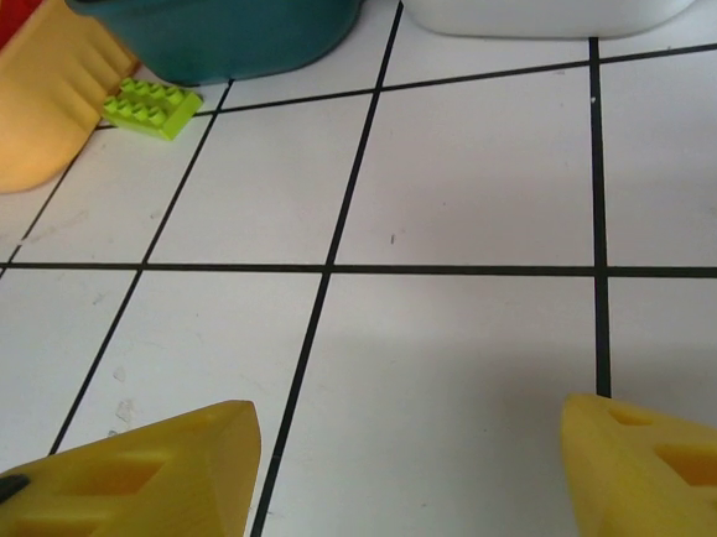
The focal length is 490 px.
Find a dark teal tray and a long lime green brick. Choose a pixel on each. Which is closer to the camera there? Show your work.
Dark teal tray: pixel (265, 16), depth ≈ 23.4 cm
Long lime green brick: pixel (152, 109), depth ≈ 27.4 cm
Comparison: 23.4 < 27.4
Closer: dark teal tray
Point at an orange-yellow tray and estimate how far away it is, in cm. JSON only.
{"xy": [62, 63], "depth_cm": 27.6}
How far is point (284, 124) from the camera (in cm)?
25.1
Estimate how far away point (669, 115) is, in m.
0.180
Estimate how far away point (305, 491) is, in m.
0.151
